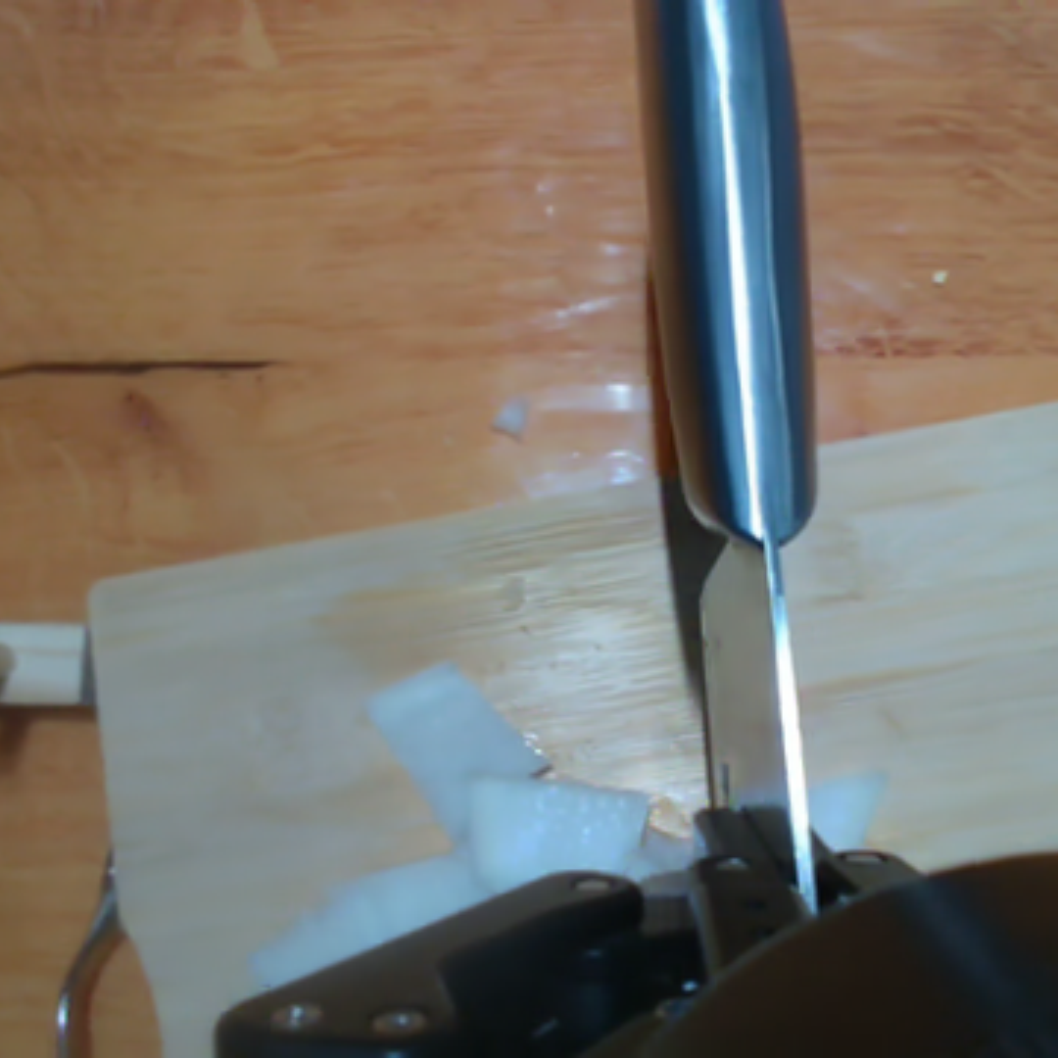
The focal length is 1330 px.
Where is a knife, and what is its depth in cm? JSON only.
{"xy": [724, 142], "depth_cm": 17.6}
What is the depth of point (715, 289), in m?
0.177
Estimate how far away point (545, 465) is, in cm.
32.8
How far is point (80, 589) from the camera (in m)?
0.337
